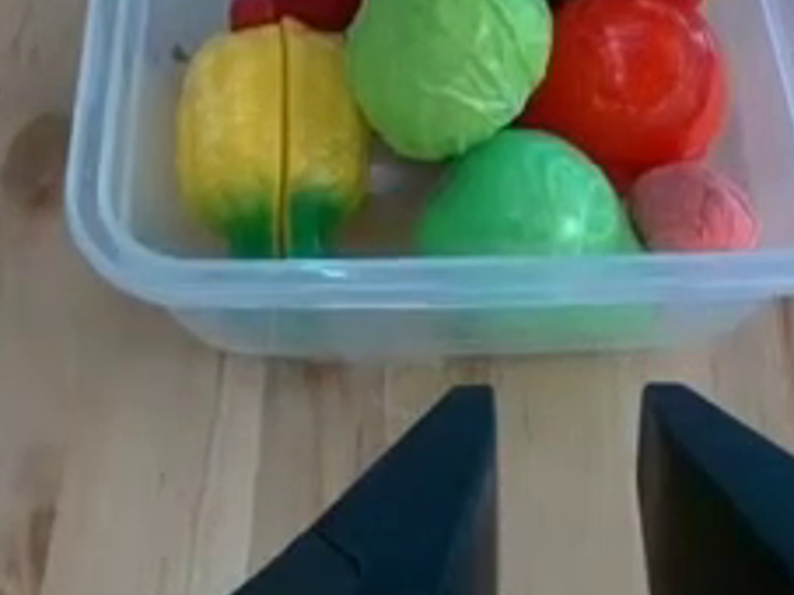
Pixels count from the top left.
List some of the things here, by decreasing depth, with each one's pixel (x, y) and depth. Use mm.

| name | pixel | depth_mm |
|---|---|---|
| pink toy fruit | [673, 208] | 274 |
| yellow toy fruit | [271, 131] | 268 |
| green toy fruit | [526, 190] | 255 |

